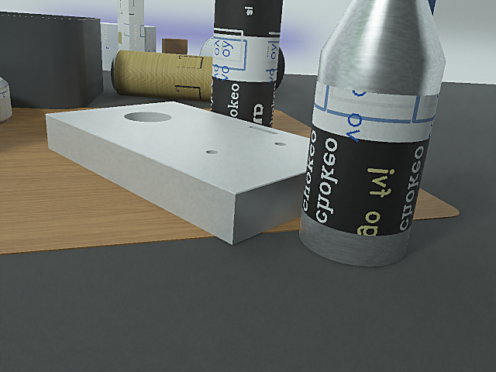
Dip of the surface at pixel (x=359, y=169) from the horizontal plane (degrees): 90
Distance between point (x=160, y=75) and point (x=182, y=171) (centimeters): 32.7
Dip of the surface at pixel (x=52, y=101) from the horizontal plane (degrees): 90
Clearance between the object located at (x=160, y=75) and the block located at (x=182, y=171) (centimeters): 13.0
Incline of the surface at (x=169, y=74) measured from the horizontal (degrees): 77
